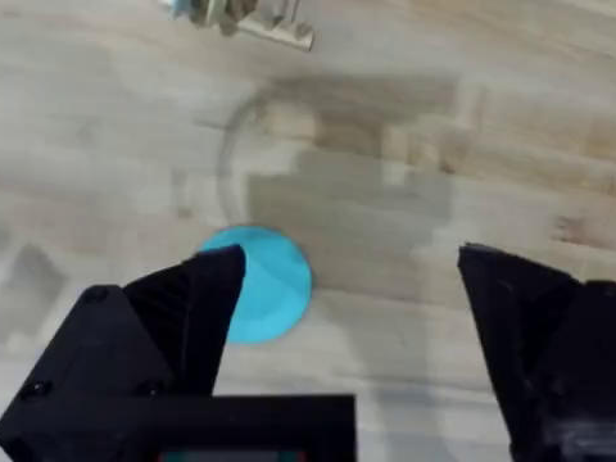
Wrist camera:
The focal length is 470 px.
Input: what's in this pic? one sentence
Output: A wrist or gripper camera view looking down at a light wood-look surface, with a round turquoise item near the left black gripper finger.
Input: what is distance between the turquoise plate at 263,282 and the surface at 479,194
Reply in plain English.
Output: It's about 9.0 inches.
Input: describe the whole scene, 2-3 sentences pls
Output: Black gripper fingers reach in from the lower left and lower right over a pale wood-grain surface. A flat round turquoise object sits by the left finger, and a partly cropped light-coloured item is at the top edge. Soft shadows fall across the middle of the surface, and the image is a bit blurry.
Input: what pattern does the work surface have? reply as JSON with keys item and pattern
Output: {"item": "work surface", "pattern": "wood grain"}
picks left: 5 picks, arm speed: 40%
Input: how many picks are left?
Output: There are 5 picks left.
